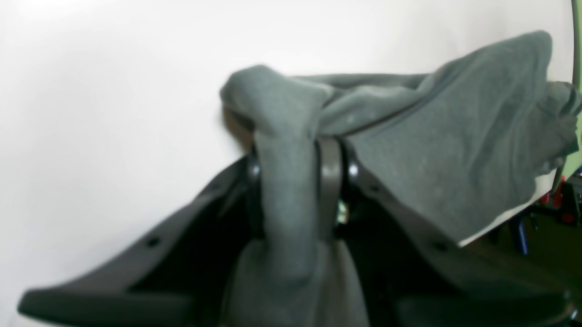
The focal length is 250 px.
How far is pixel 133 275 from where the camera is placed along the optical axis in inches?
2.06

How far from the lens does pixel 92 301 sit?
4.2cm

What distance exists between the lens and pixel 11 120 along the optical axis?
0.264 feet

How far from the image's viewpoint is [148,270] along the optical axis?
2.12 inches

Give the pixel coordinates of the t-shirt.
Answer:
(446, 150)
